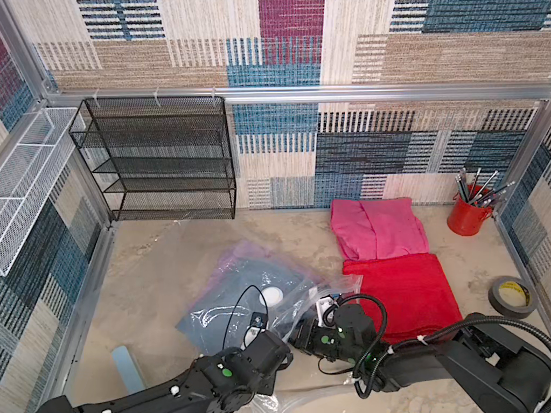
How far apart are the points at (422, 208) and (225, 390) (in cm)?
89.7
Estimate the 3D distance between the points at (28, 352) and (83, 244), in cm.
35.2
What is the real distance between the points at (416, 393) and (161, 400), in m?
0.580
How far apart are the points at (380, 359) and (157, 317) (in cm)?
54.6
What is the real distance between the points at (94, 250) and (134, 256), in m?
0.159
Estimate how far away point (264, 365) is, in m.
0.665
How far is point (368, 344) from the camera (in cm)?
73.4
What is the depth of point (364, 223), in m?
1.114
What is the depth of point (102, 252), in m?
1.189
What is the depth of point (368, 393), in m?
0.708
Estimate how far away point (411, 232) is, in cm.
109.6
